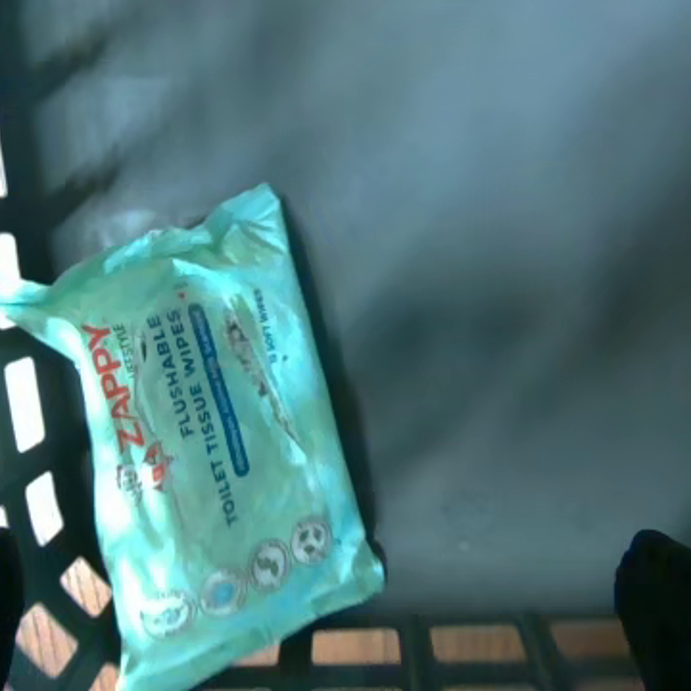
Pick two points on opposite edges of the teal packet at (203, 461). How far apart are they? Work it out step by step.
Physical span ≈ 11.9 cm
Edge pixels: (129, 243), (266, 646)
Span in pixels = √((266 − 129)² + (646 − 243)²) = 426 px
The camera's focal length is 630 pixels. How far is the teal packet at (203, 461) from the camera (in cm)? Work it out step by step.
Distance from the camera = focal length × physical span / span in pixels = 630 × 11.9 / 426 = 17.6 cm
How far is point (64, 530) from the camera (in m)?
0.18
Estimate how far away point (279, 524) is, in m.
0.18
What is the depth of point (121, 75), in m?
0.18
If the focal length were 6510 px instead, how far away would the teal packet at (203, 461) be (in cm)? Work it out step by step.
Distance from the camera = focal length × physical span / span in pixels = 6510 × 11.9 / 426 = 181.9 cm
